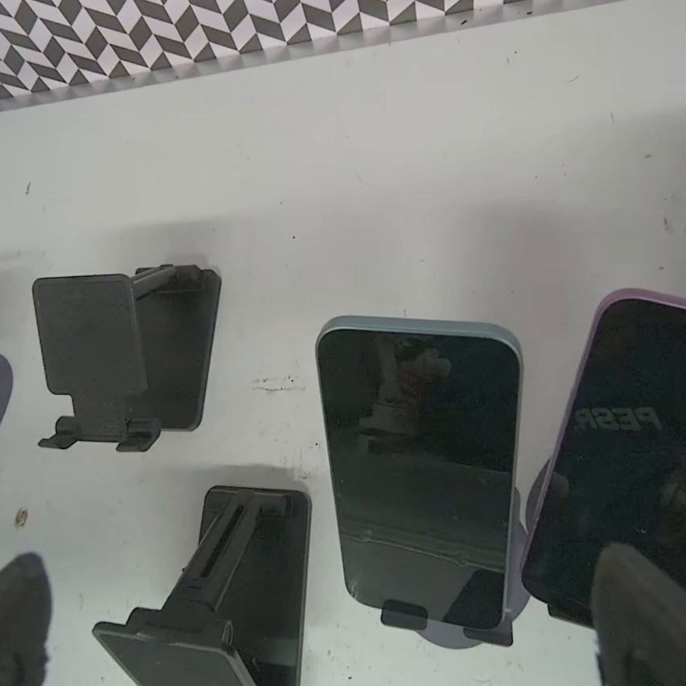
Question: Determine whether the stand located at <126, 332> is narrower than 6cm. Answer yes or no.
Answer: no

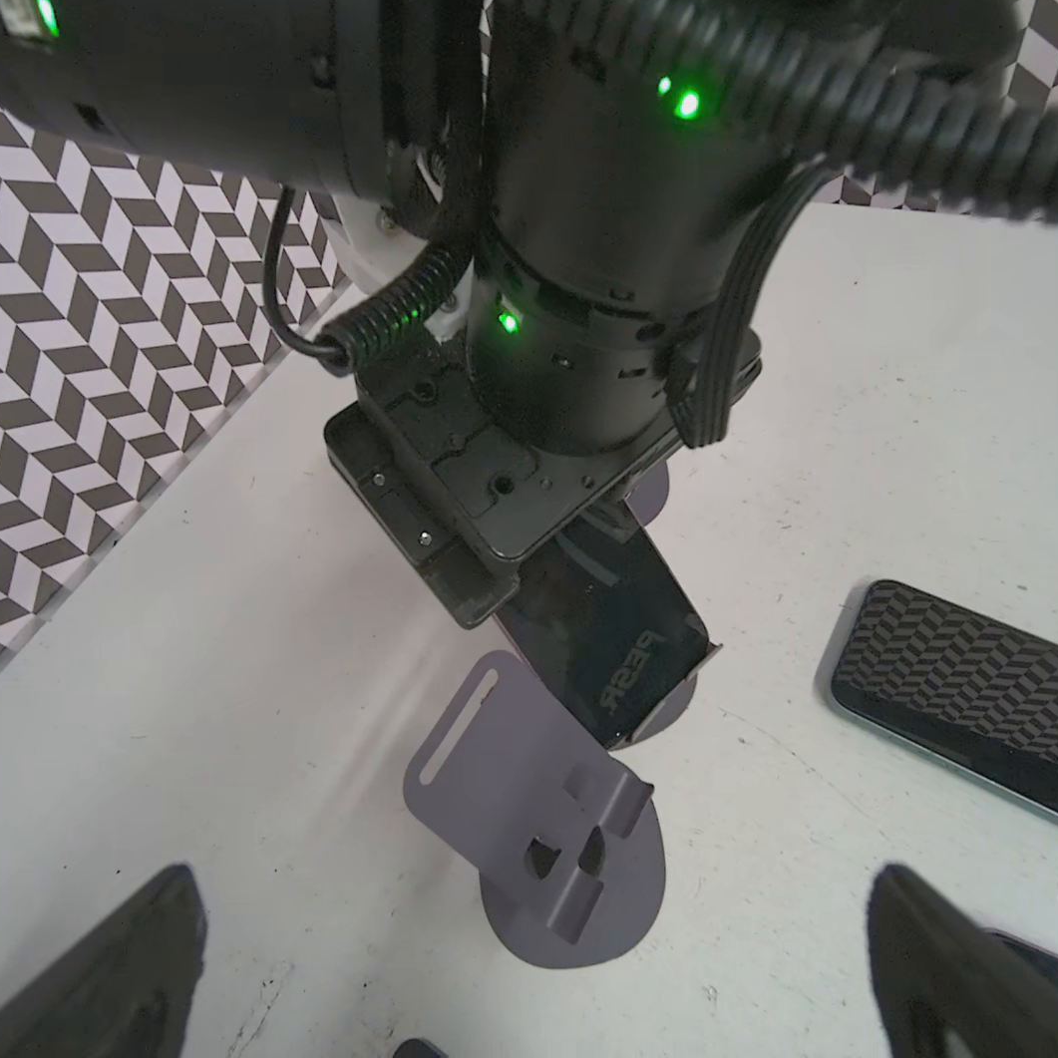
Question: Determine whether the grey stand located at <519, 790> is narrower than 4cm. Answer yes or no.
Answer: no

